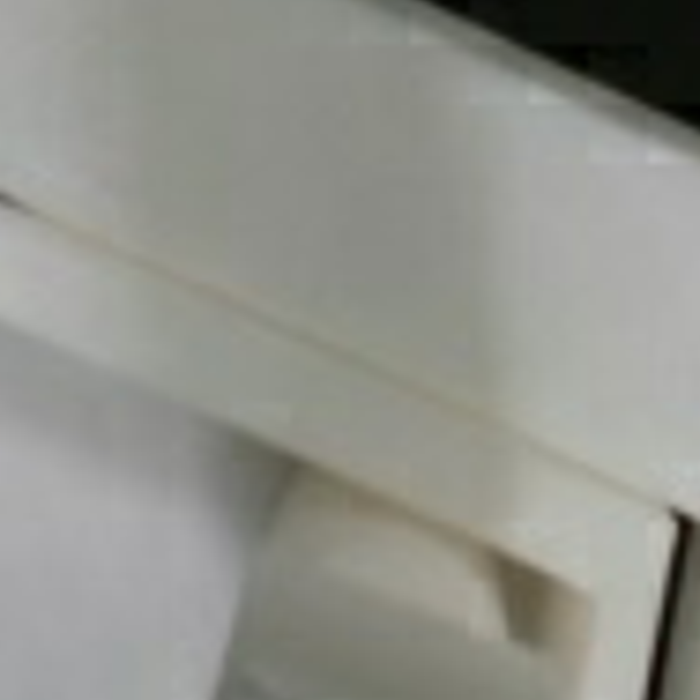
Camera-to-pixel (457, 562) range, in centimeters?
12.6
I want to know how far pixel (480, 517) is from the camera. Report lengths in centimeters.
12.2
What's the camera's distance to pixel (495, 681), in centimeters?
11.1
Give me the depth of pixel (204, 152). Report lengths in centimeters.
11.8
What's the depth to pixel (227, 368), in centimeters?
12.1
please estimate depth for pixel (495, 331)
Report lengths in centimeters.
12.0
How far do you reckon pixel (361, 510) is from pixel (204, 152), in centimeters?
2.8
Work out how far pixel (361, 510) is from the camera's viewpoint. Report lengths in centimeters.
12.7
